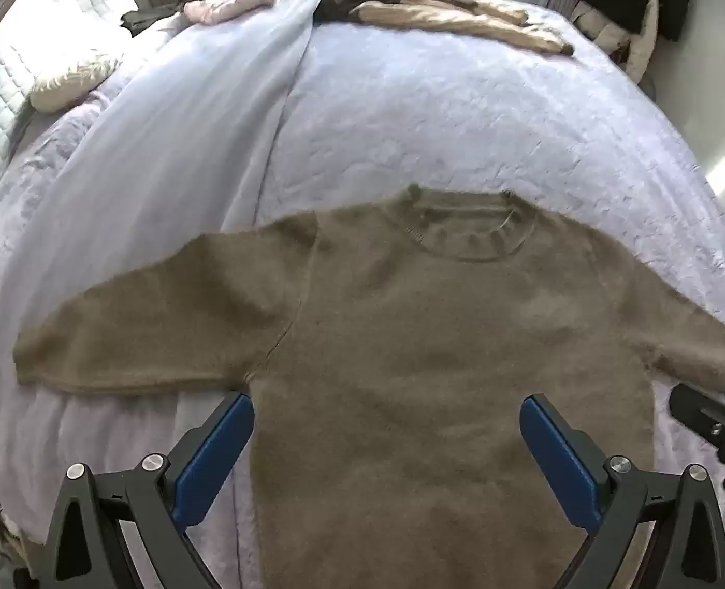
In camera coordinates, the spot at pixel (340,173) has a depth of 44cm.
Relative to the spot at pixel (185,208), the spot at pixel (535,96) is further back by 11cm.
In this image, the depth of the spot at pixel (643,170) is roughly 45cm.
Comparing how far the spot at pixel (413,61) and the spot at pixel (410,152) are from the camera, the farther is the spot at pixel (413,61).
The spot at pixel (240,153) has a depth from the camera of 48cm.
